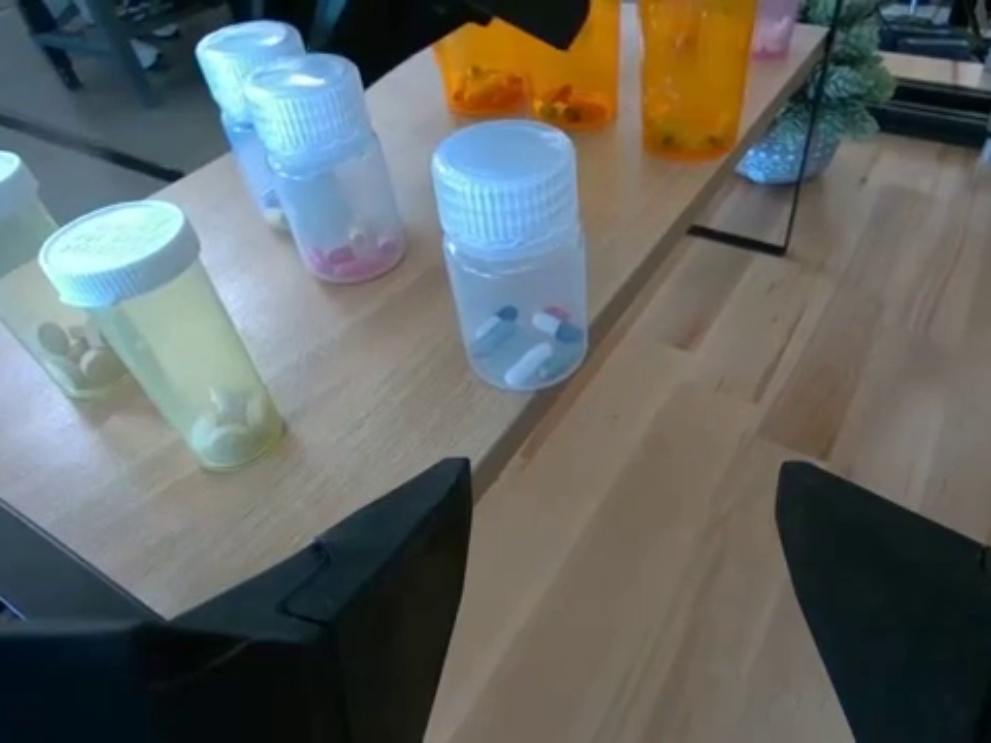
### The yellow-green medicine bottle at <120, 259>: still ahead of the fingertips after they advance 0.01 meters in the direction they face? (yes/no)
Yes

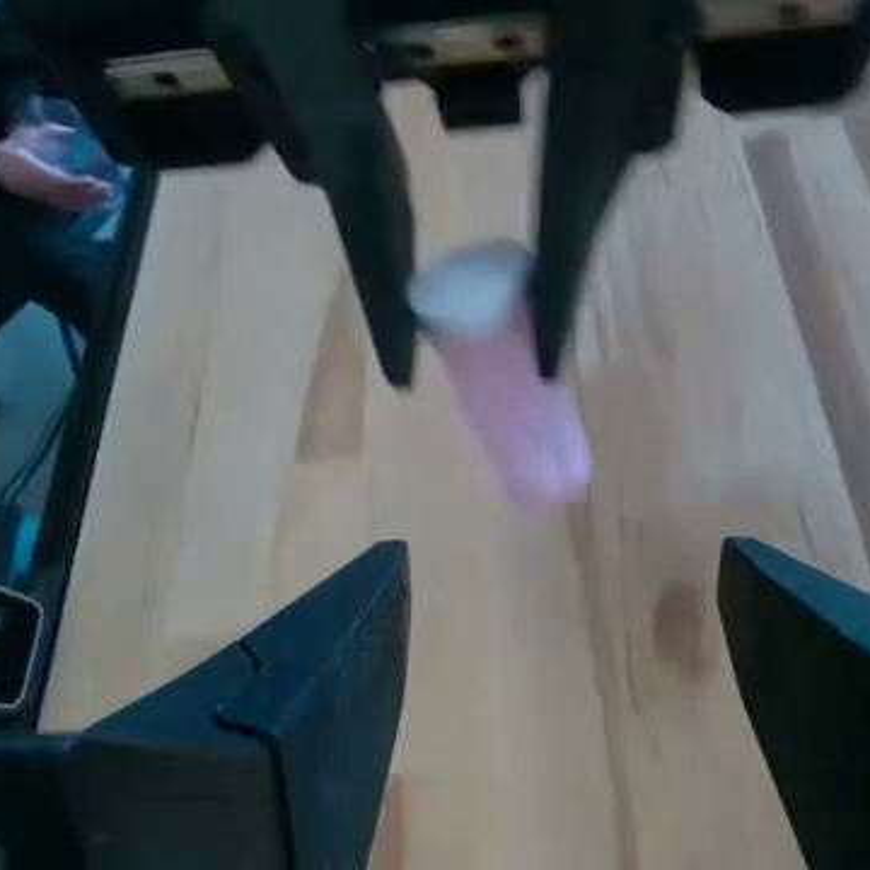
### The pink bottle at <465, 293>: still ahead of the fingertips after they advance 0.04 meters in the direction they face? (yes/no)
Yes

